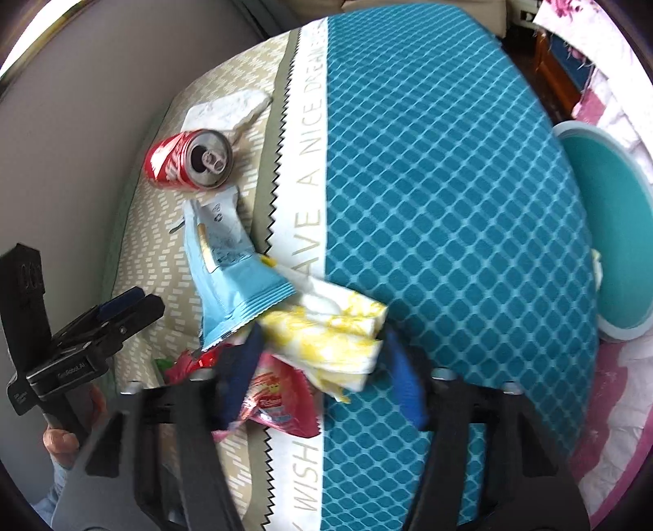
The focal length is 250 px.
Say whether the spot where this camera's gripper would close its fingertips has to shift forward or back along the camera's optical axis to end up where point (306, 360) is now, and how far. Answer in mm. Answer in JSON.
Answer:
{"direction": "back", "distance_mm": 19}

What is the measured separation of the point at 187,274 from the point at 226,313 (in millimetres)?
108

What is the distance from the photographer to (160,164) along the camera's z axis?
0.191 m

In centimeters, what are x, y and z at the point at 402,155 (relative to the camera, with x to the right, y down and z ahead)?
(5.4, -7.3, 15.2)

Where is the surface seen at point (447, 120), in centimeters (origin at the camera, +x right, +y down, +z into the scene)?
(9.0, -10.3, 14.2)

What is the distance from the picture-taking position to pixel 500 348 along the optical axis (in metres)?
0.105

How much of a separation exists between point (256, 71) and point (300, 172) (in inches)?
8.40

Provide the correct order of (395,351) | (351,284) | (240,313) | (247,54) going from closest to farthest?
(395,351) < (240,313) < (351,284) < (247,54)

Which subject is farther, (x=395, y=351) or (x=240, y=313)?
(x=240, y=313)

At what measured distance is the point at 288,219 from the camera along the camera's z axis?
17.5 centimetres

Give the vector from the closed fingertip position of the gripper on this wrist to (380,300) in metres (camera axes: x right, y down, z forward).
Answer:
(0.032, -0.016, 0.008)

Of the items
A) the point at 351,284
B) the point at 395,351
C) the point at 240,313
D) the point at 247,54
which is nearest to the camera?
the point at 395,351

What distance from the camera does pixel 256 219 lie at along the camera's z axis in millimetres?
188

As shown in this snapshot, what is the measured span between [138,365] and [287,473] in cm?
21.6

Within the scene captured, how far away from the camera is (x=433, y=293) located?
127 mm

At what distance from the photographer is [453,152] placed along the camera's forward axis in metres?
0.138

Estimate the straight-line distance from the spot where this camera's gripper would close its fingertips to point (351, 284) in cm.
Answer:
3.3

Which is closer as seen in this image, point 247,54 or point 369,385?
point 369,385

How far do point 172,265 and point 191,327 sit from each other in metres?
0.072

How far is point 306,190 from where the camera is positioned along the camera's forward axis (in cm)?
17.4

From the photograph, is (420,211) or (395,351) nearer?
(395,351)

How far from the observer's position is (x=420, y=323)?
0.126 meters

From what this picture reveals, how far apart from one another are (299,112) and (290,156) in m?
0.052

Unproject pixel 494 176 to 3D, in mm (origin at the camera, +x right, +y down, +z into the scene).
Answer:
(109, -55, 123)

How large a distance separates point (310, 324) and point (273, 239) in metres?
0.082

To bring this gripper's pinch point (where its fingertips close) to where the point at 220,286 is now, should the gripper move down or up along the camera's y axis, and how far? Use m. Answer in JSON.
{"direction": "up", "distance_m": 0.024}

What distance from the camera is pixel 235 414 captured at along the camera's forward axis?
0.072 m
